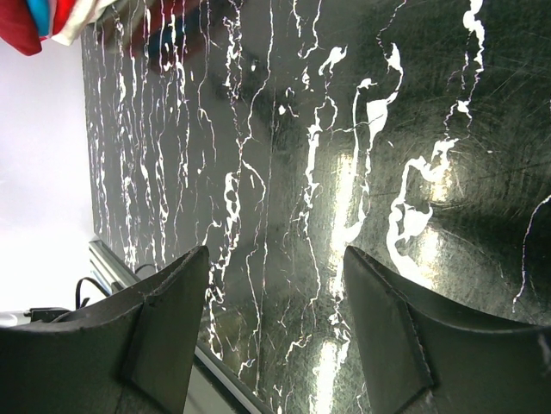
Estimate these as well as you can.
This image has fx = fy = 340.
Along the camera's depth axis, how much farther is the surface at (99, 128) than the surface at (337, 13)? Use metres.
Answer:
Approx. 0.412 meters.
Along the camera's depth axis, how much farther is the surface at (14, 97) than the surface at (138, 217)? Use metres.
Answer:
Approx. 0.114 meters.
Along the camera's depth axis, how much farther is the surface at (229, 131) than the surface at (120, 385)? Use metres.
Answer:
Approx. 0.230 meters.
